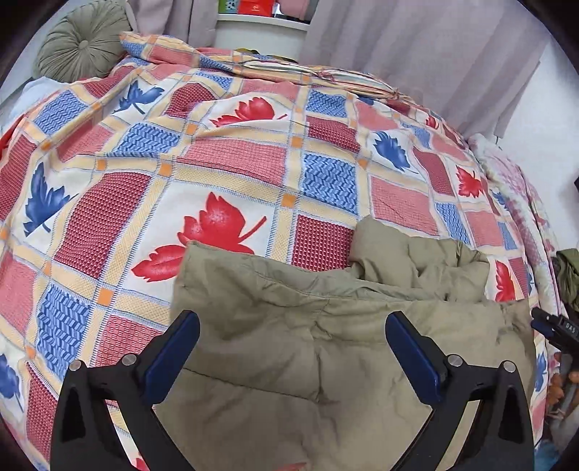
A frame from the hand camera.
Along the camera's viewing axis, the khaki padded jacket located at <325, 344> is 0.174 metres out.
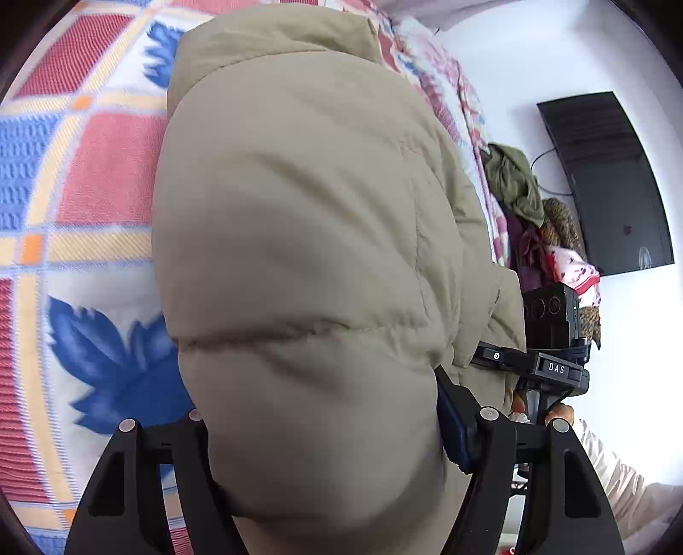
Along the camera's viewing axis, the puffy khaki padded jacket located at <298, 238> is 0.074 metres out.
